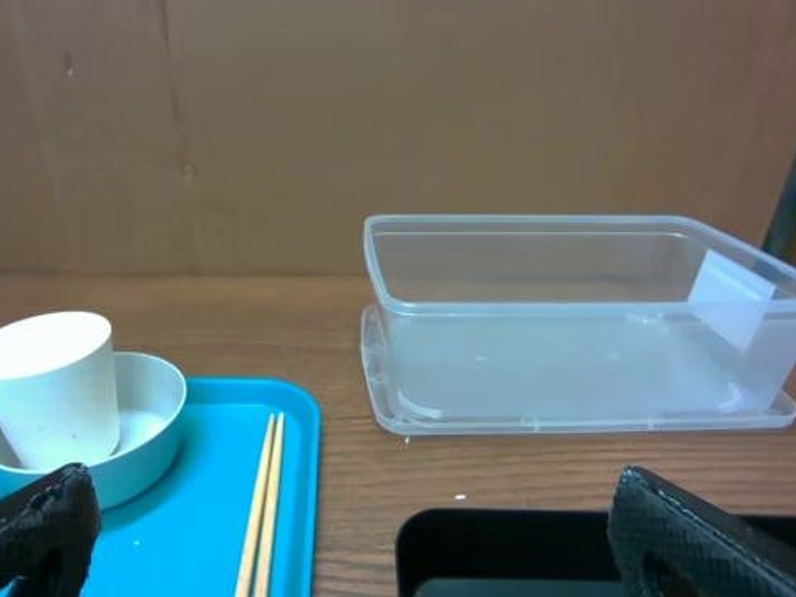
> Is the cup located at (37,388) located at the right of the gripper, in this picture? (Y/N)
N.
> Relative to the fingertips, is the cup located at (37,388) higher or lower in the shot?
Higher.
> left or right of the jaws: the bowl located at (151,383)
Left.
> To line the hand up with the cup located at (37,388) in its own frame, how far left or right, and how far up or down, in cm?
Left: 17.1cm and down: 9.4cm.
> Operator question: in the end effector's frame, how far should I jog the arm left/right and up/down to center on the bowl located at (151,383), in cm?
Left: 14.3cm and down: 14.2cm.
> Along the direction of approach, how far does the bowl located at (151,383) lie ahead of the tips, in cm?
Approximately 24.7cm.
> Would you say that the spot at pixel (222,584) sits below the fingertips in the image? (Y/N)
Y.
